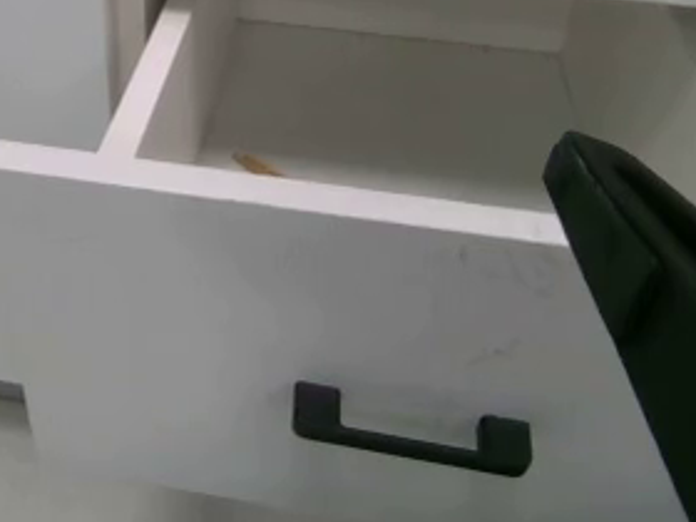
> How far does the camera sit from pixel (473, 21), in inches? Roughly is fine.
28
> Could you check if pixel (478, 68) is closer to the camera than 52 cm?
no
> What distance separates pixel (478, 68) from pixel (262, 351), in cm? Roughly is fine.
44
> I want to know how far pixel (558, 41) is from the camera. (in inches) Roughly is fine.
29
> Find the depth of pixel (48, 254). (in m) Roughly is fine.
0.31
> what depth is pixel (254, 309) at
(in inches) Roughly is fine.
13
